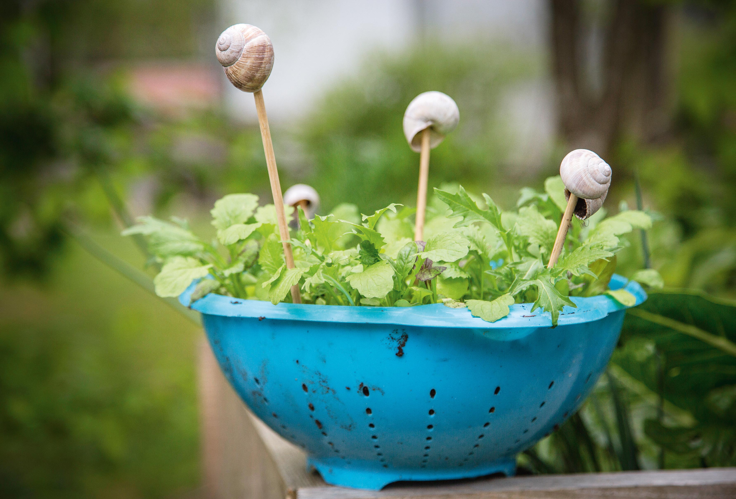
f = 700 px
1. Find the distance between the wooden skewer seen at x=275, y=187 and the camera.
Options: 442 millimeters | 207 millimeters
442 millimeters
2. Need the bigger of the colander rim and the cream colored snail shell seen at x=585, y=180.
Options: the colander rim | the cream colored snail shell
the colander rim
3. The wooden skewer seen at x=275, y=187 width?
6 millimeters
